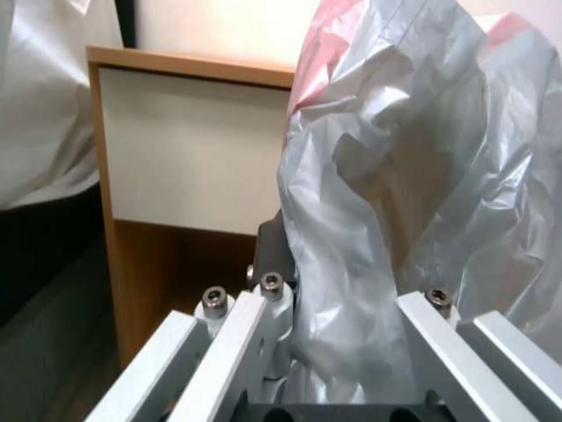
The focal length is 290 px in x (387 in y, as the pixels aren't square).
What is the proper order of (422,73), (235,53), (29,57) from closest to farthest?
(422,73)
(29,57)
(235,53)

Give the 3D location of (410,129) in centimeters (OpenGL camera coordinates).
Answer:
(4.6, 2.2, -10.1)

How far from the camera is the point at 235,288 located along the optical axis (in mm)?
658

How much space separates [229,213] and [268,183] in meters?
0.061

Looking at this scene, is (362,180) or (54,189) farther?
(54,189)

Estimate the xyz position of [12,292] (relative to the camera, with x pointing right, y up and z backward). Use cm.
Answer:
(-32.9, -7.3, -34.3)

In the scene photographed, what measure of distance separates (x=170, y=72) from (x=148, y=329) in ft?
1.204

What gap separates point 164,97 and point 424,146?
0.312 meters

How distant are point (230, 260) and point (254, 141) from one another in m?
0.424

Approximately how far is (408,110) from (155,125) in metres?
0.323

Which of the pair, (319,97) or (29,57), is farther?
(29,57)

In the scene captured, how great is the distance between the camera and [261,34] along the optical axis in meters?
0.611

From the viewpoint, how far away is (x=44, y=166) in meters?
0.341

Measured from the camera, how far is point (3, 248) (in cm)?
31.6

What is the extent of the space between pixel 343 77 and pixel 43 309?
1.763ft

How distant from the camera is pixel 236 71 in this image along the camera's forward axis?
1.025 feet

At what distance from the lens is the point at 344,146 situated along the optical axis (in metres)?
0.100

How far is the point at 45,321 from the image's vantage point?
44.3 centimetres

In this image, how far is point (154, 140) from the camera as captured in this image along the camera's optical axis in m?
0.353

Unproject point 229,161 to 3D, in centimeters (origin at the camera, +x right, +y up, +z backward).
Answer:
(-6.6, 4.8, -35.7)

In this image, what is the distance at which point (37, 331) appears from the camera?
0.431 meters

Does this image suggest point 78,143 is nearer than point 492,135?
No

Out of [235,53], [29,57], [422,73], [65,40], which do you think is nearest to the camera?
[422,73]
